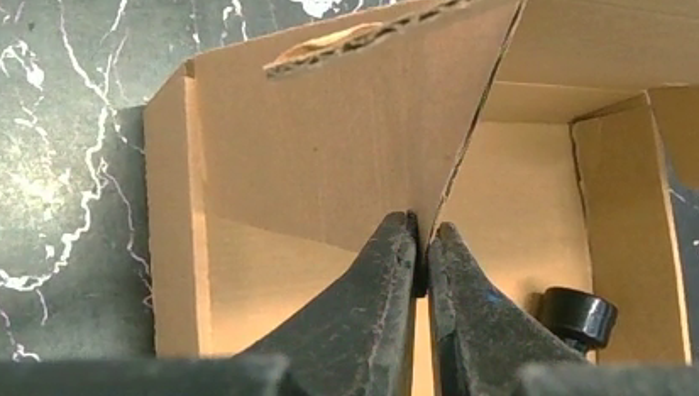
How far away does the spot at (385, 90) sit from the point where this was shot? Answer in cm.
15.4cm

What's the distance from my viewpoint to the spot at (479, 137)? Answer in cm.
40.6cm

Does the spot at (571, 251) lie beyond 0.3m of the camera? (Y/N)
Y

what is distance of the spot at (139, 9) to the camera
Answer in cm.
32.6cm

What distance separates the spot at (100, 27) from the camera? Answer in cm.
31.8cm

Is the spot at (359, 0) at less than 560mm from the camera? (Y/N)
Y

